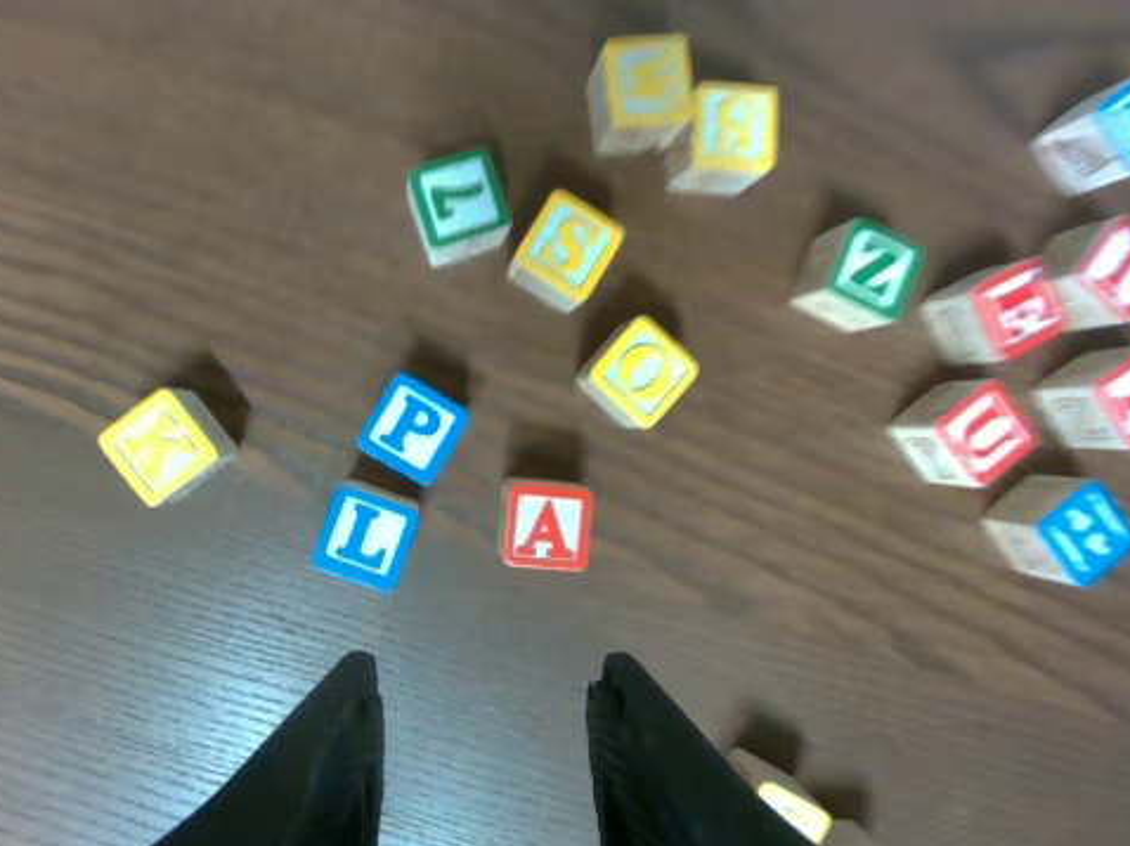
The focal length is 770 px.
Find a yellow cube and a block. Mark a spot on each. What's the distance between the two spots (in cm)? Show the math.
Yellow cube: at (634, 379), depth ≈ 27.2 cm
Block: at (169, 445), depth ≈ 26.0 cm
Gap in the image plane ≈ 16.2 cm
Depth gap = 27.2 − 26.0 = 1.2 cm
Distance = √(gap in the image plane² + depth gap²) = √(16.2² + 1.2²) = 16.2 cm
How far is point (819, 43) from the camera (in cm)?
30.7
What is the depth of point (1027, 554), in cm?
30.0
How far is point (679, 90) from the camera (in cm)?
27.2
